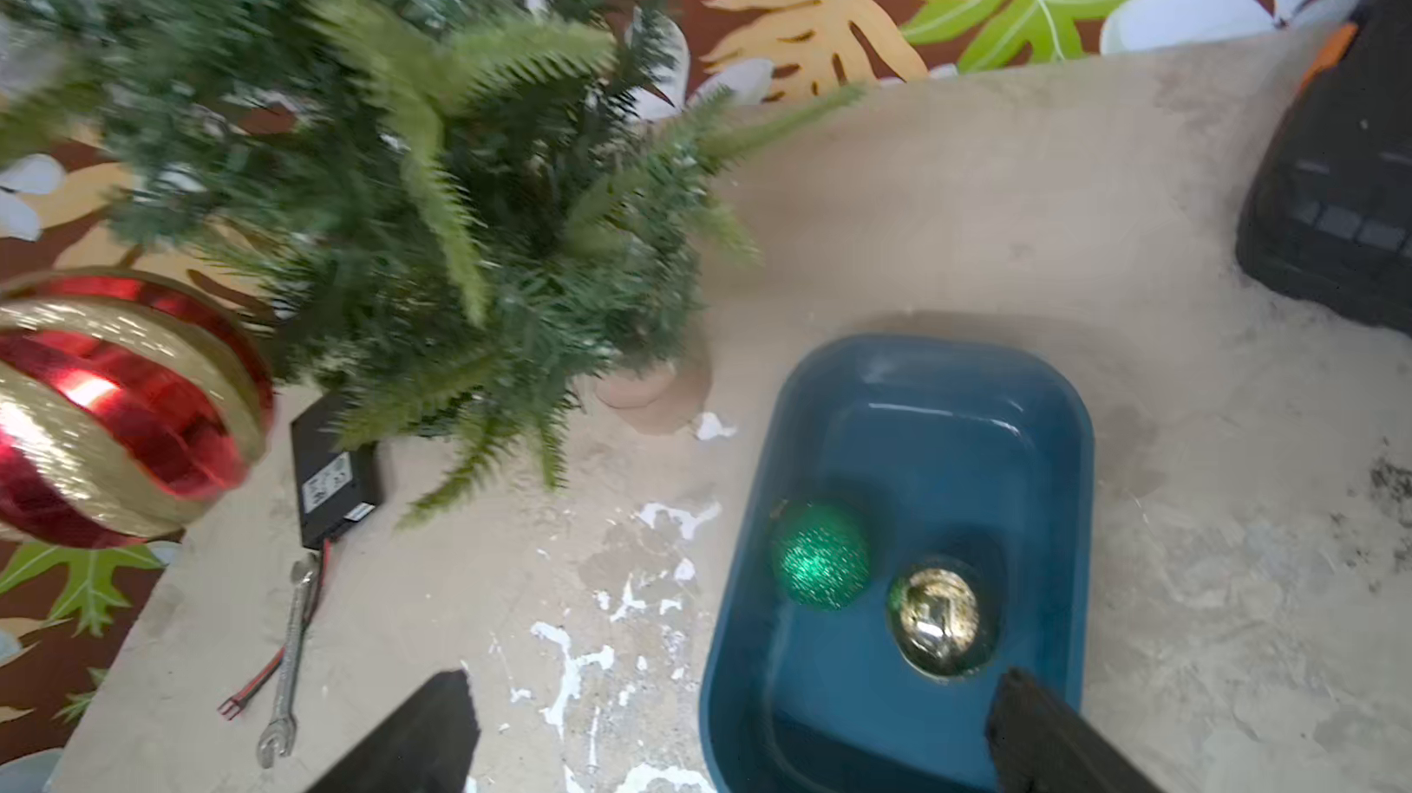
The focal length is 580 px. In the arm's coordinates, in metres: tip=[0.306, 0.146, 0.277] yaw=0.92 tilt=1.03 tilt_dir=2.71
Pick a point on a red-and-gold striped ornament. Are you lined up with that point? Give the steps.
Red-and-gold striped ornament: at (77, 412)
Going straight down, the gripper lands at: (904, 732)
Error right in the image ≈ -0.158 m
Error up in the image ≈ 0.059 m
Image right, in the arm's axes = (cos(yaw), sin(yaw)) = (cos(0.92), sin(0.92)) = (0.606, 0.796)
Image up, in the arm's axes = (-sin(yaw), cos(yaw)) = (-0.796, 0.606)
Move = error right × image right + error up × image up = -0.158 × (0.606, 0.796) + 0.059 × (-0.796, 0.606) = (-0.143, -0.090) m
Target = tip + move = (0.306, 0.146) + (-0.143, -0.090) = (0.163, 0.056) m
Length of the move = √((-0.143)² + (-0.090)²) = 0.169 m
Lined up (within 0.02 m)? 0.169 ≥ 0.02, so no
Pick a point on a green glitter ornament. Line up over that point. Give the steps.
Green glitter ornament: at (823, 555)
Going straight down, the gripper lands at: (904, 732)
Error right in the image ≈ -0.026 m
Error up in the image ≈ 0.077 m
Image right, in the arm's axes = (cos(yaw), sin(yaw)) = (cos(0.92), sin(0.92)) = (0.606, 0.796)
Image up, in the arm's axes = (-sin(yaw), cos(yaw)) = (-0.796, 0.606)
Move = error right × image right + error up × image up = -0.026 × (0.606, 0.796) + 0.077 × (-0.796, 0.606) = (-0.077, 0.026) m
Target = tip + move = (0.306, 0.146) + (-0.077, 0.026) = (0.229, 0.172) m
Length of the move = √((-0.077)² + 0.026²) = 0.081 m
Already lined up (within 0.02 m)? 0.081 ≥ 0.02, so no
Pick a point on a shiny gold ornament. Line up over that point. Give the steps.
Shiny gold ornament: at (944, 620)
Going straight down, the gripper lands at: (904, 732)
Error right in the image ≈ 0.030 m
Error up in the image ≈ 0.044 m
Image right, in the arm's axes = (cos(yaw), sin(yaw)) = (cos(0.92), sin(0.92)) = (0.606, 0.796)
Image up, in the arm's axes = (-sin(yaw), cos(yaw)) = (-0.796, 0.606)
Move = error right × image right + error up × image up = 0.030 × (0.606, 0.796) + 0.044 × (-0.796, 0.606) = (-0.017, 0.051) m
Target = tip + move = (0.306, 0.146) + (-0.017, 0.051) = (0.289, 0.197) m
Length of the move = √((-0.017)² + 0.051²) = 0.054 m
Already lined up (within 0.02 m)? 0.054 ≥ 0.02, so no
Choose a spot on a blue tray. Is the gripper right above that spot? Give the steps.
Blue tray: at (936, 412)
Going straight down, the gripper lands at: (904, 732)
Error right in the image ≈ 0.045 m
Error up in the image ≈ 0.169 m
Image right, in the arm's axes = (cos(yaw), sin(yaw)) = (cos(0.92), sin(0.92)) = (0.606, 0.796)
Image up, in the arm's axes = (-sin(yaw), cos(yaw)) = (-0.796, 0.606)
Move = error right × image right + error up × image up = 0.045 × (0.606, 0.796) + 0.169 × (-0.796, 0.606) = (-0.107, 0.138) m
Target = tip + move = (0.306, 0.146) + (-0.107, 0.138) = (0.199, 0.284) m
Length of the move = √((-0.107)² + 0.138²) = 0.175 m
Lined up (within 0.02 m)? 0.175 ≥ 0.02, so no
